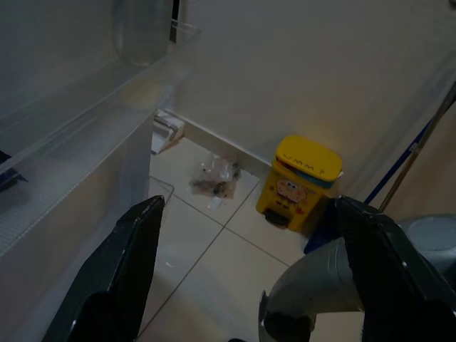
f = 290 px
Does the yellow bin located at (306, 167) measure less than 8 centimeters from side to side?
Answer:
no
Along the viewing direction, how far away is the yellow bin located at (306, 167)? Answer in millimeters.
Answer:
955 millimeters
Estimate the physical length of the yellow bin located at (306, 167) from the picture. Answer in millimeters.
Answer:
347 millimeters
